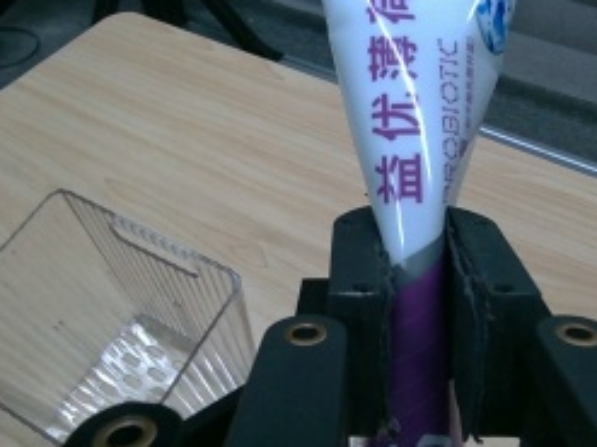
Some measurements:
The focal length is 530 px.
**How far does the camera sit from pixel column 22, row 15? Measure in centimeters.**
168.9 centimeters

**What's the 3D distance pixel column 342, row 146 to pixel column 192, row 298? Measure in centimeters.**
20.0 centimeters

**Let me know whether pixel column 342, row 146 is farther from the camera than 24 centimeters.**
yep

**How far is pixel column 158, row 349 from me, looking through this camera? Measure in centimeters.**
33.7 centimeters

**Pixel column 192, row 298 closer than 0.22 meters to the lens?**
nope

